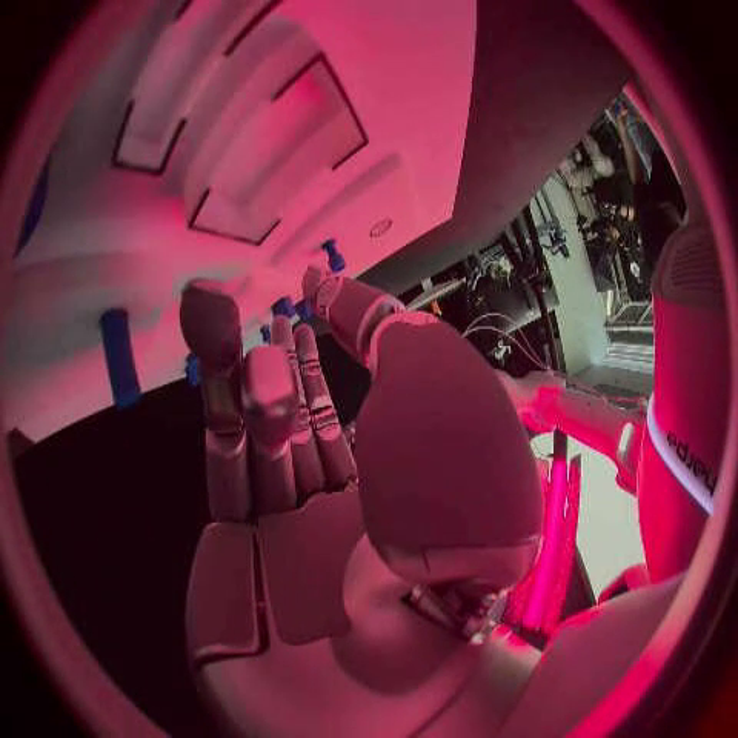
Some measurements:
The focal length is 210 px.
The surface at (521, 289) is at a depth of 102 centimetres.
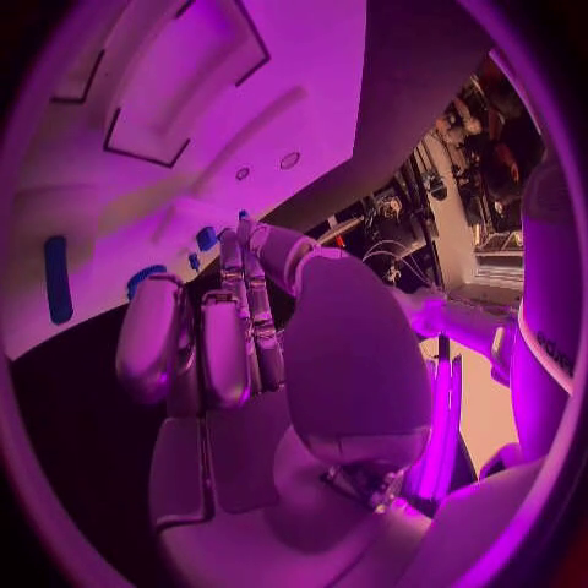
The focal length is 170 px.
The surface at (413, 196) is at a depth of 43 centimetres.
